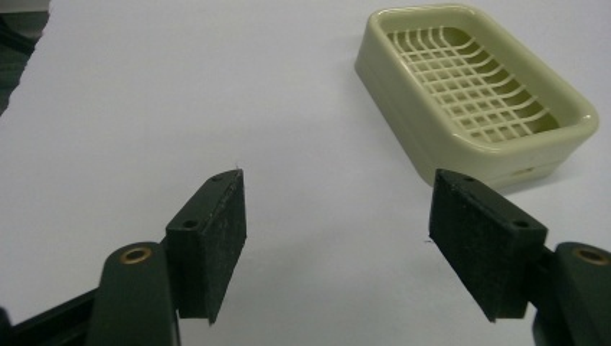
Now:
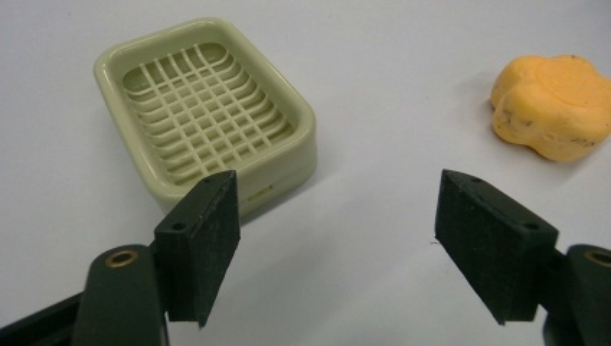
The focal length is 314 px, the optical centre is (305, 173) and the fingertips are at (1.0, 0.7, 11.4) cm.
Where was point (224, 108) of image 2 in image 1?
[475, 88]
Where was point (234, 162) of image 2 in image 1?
[496, 136]
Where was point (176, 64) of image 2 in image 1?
[421, 39]
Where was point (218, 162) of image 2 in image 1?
[481, 132]
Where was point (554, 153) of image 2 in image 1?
out of view
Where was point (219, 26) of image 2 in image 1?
[473, 13]
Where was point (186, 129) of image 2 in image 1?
[443, 96]
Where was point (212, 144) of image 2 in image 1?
[472, 116]
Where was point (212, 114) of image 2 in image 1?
[465, 90]
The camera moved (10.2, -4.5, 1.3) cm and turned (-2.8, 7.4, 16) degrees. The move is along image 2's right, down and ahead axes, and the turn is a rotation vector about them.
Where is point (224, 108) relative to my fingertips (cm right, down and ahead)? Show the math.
Match in image 1: (475, 88)
Lens distortion: small
With the camera's turn undone = (475, 88) rotated by (2.8, -7.4, -16) degrees = (398, 40)
Shift in x = 398 - 224 = 174 px
Pixels from centre = 398 - 305 = 93 px
Depth = (focal length × move right - pixels from centre × move ahead) / shift = (314 × 10.2 - 93 × 1.3) / 174 = (3202.8 - 120.9) / 174 = 3081.9 / 174 = 17.7 cm
Right of the camera = (x - centre x) × depth / focal length = (224 - 305) × 17.7 / 314 = -4.6 cm
Down from the camera = (y - centre y) × depth / focal length = (108 - 173) × 17.7 / 314 = -3.7 cm
Offset = (right, down, depth) - fingertips = (-4.6, -3.7, 17.7) - (1.0, 0.7, 11.4) = (-5.6, -4.4, 6.3) cm
Is that point where the fingertips would close? no
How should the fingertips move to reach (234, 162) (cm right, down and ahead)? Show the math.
Match in image 1: (496, 136)
Lens distortion: small
With the camera's turn undone = (496, 136) rotated by (2.8, -7.4, -16) degrees = (428, 80)
Shift in x = 428 - 234 = 194 px
Pixels from centre = 428 - 305 = 123 px
Depth = (focal length × move right - pixels from centre × move ahead) / shift = (314 × 10.2 - 123 × 1.3) / 194 = (3202.8 - 159.9) / 194 = 3042.9 / 194 = 15.7 cm
Right of the camera = (x - centre x) × depth / focal length = (234 - 305) × 15.7 / 314 = -3.6 cm
Down from the camera = (y - centre y) × depth / focal length = (162 - 173) × 15.7 / 314 = -0.5 cm
Offset = (right, down, depth) - fingertips = (-3.6, -0.5, 15.7) - (1.0, 0.7, 11.4) = (-4.6, -1.2, 4.3) cm
Is that point where the fingertips would close? no
